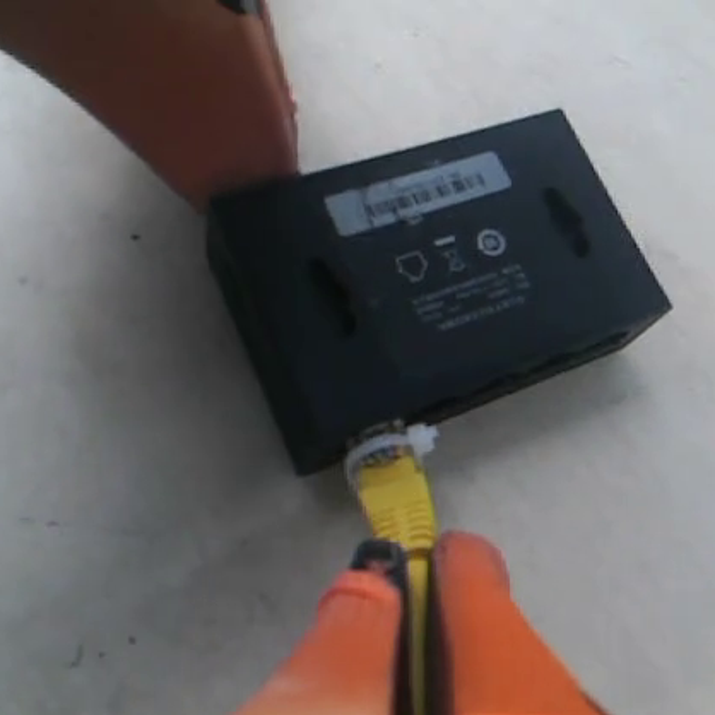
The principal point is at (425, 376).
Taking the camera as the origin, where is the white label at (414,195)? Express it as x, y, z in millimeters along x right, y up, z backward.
(-2, 36, -169)
